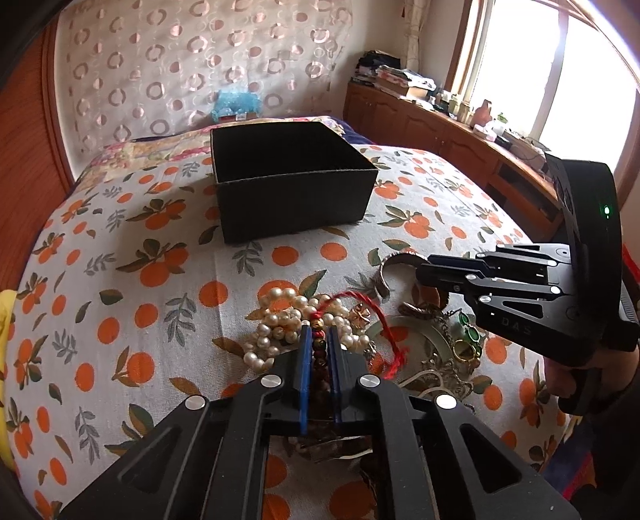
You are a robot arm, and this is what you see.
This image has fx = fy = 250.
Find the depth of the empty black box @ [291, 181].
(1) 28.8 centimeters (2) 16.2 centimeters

2

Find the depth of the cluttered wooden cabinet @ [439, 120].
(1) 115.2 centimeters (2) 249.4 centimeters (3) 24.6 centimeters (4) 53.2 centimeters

1

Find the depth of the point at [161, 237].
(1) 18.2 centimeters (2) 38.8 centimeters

1

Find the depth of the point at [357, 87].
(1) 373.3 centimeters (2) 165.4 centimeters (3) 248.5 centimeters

2

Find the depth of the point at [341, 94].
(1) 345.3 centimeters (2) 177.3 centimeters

2

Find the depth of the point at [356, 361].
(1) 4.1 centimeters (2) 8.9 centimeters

2

